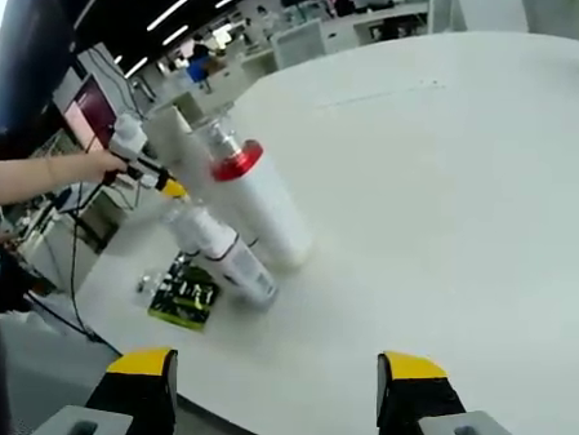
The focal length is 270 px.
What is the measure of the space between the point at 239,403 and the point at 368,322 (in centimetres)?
12.7

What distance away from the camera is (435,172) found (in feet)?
0.939

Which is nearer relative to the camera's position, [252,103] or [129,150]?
[129,150]

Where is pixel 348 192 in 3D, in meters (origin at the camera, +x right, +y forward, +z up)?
(0.072, 0.324, 0.030)

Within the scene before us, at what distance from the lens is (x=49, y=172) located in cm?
33.3

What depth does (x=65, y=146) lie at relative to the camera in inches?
139.45

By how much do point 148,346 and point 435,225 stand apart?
1.126ft

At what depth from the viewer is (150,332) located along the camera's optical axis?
0.939 ft

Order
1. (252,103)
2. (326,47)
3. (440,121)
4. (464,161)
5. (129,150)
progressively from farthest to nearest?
(326,47)
(252,103)
(129,150)
(440,121)
(464,161)

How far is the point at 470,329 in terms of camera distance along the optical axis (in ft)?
0.515

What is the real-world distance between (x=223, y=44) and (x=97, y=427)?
18.932ft

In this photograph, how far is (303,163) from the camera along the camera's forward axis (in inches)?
16.50

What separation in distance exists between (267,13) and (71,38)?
5.362 meters

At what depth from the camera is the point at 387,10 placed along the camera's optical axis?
202.9 centimetres

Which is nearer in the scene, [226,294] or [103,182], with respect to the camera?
[226,294]

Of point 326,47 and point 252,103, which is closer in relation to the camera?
point 252,103

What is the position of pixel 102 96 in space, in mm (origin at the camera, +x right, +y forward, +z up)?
(-495, 555, 338)

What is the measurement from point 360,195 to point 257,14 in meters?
5.684

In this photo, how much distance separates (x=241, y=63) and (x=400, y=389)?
284.5 cm

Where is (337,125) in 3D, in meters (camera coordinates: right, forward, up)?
(0.087, 0.466, 0.164)

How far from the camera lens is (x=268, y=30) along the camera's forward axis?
14.799 feet

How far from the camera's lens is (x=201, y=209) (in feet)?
0.630

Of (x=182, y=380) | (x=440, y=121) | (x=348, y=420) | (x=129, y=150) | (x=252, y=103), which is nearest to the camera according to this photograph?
(x=348, y=420)
